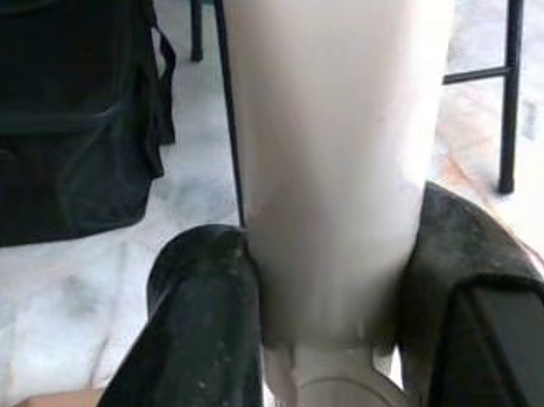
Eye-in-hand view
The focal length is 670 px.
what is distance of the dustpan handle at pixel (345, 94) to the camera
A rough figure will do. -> Roughly 7 centimeters.
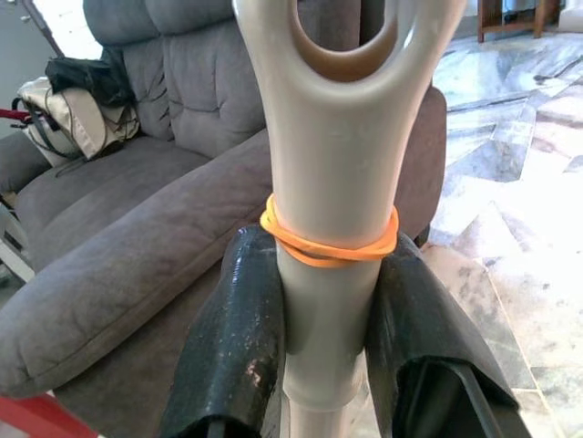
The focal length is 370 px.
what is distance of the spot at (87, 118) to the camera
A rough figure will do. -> Roughly 126 centimeters.
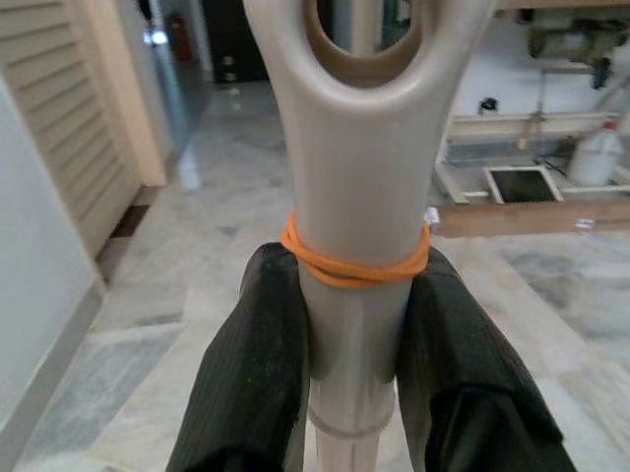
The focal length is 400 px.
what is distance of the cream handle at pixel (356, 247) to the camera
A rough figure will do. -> Roughly 6 centimeters.
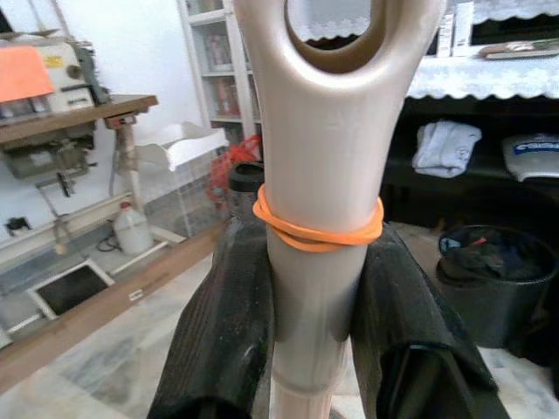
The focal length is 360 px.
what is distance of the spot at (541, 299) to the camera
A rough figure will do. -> Roughly 93 centimeters.
